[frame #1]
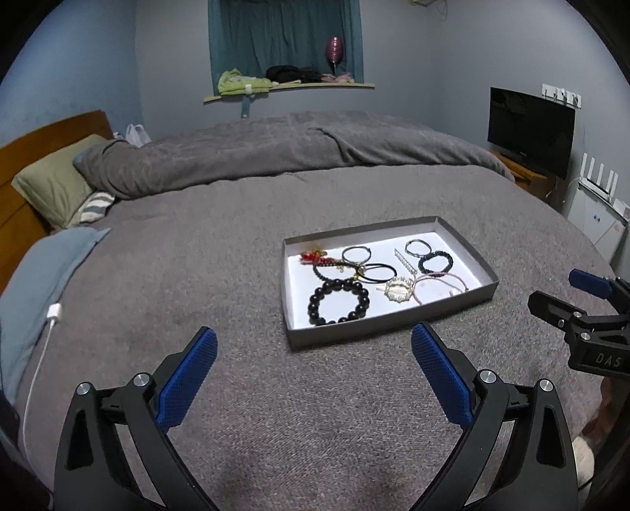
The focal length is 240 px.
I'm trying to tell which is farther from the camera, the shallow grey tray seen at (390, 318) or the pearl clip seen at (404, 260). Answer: the pearl clip
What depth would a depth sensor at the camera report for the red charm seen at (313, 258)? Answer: 39.1cm
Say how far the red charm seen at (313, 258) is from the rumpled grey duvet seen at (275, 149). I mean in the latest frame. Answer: 53.8cm
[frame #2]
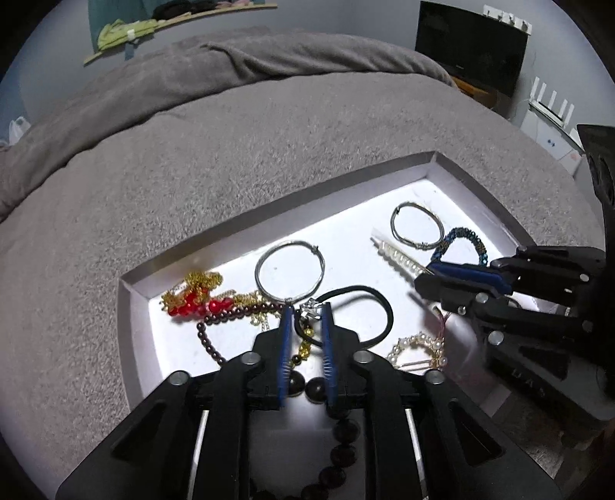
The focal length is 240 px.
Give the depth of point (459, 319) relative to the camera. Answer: 13.6cm
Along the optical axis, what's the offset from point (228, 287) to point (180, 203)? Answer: 4.9cm
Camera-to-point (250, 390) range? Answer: 6.7cm
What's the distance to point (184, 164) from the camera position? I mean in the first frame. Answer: 74.4cm
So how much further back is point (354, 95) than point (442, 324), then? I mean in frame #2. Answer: 23.2cm
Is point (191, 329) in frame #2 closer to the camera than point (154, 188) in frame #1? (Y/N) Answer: Y
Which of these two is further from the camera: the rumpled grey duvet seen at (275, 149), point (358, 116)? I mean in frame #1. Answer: point (358, 116)
